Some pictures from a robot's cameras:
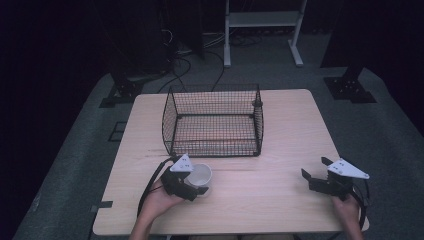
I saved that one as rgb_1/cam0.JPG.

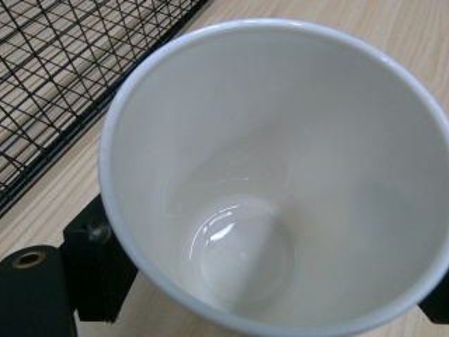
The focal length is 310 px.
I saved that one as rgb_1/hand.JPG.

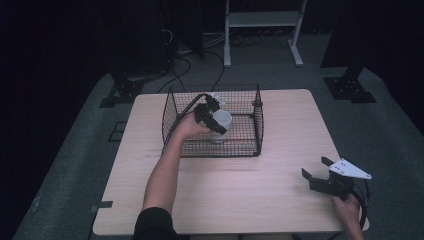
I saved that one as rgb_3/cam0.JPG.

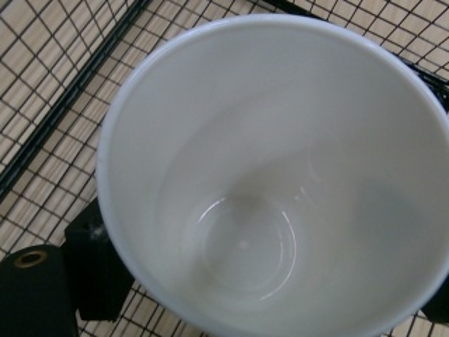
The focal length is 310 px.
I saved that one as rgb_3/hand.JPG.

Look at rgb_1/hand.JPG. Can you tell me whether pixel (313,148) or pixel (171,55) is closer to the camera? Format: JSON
{"answer": "pixel (171,55)"}
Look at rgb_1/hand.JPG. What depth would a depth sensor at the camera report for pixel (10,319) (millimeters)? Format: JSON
{"answer_mm": 49}
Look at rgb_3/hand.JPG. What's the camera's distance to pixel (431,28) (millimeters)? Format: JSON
{"answer_mm": 210}
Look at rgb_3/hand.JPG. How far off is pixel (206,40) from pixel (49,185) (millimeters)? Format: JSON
{"answer_mm": 141}
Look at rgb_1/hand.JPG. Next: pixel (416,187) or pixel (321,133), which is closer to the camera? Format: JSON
{"answer": "pixel (416,187)"}
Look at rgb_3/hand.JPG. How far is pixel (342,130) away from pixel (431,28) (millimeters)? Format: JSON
{"answer_mm": 199}
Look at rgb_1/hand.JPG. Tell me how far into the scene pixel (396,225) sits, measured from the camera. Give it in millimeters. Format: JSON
{"answer_mm": 62}
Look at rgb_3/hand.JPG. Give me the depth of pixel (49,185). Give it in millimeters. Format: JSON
{"answer_mm": 165}
